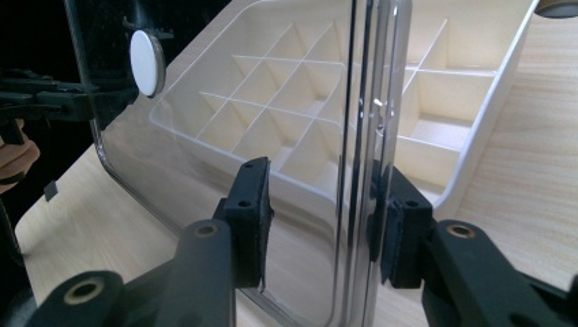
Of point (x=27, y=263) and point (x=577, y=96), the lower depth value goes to point (x=577, y=96).
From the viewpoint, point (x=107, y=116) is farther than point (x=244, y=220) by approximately eight inches.
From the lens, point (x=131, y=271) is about twelve inches away.
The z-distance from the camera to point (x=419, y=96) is nine inches.
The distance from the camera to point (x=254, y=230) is three inches.
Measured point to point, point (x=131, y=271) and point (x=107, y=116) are six inches apart.
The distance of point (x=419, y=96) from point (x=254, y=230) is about eight inches.
